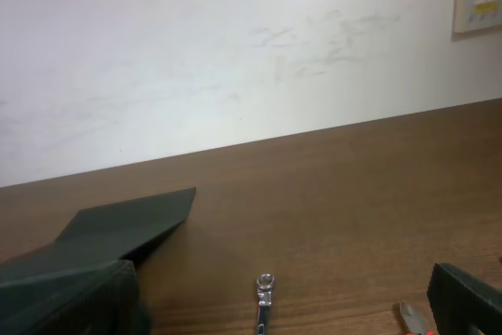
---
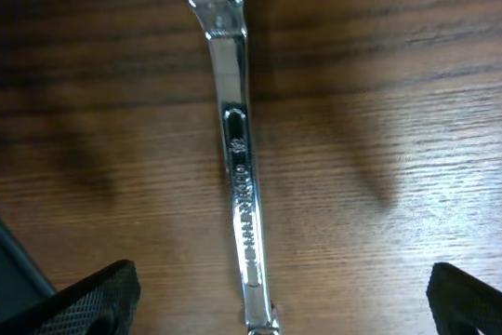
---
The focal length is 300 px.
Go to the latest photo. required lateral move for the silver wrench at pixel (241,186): left
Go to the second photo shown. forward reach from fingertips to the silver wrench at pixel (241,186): 1.7 centimeters
